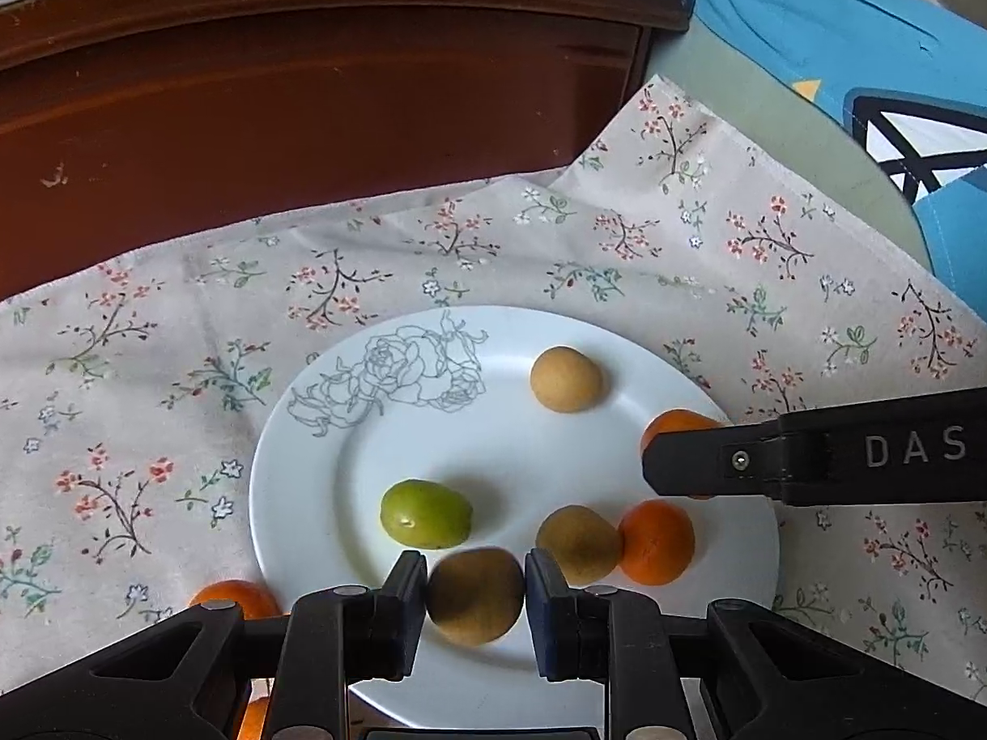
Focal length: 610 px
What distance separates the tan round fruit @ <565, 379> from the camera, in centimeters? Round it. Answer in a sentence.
The camera sees the tan round fruit @ <565, 379> at a depth of 25 cm.
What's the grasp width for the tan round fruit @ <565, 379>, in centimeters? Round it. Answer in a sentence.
Measured across, the tan round fruit @ <565, 379> comes to 3 cm.
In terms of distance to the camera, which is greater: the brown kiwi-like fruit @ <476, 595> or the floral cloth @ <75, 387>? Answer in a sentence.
Between the brown kiwi-like fruit @ <476, 595> and the floral cloth @ <75, 387>, the one lying at greater depth is the floral cloth.
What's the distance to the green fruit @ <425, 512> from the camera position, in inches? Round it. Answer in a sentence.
The green fruit @ <425, 512> sits 8 in from the camera.
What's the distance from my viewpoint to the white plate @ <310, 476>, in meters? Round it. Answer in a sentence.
Looking through the camera, the white plate @ <310, 476> is about 0.21 m away.
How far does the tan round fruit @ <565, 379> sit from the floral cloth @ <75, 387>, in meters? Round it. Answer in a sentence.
The Euclidean distance from the floral cloth @ <75, 387> to the tan round fruit @ <565, 379> measures 0.22 m.
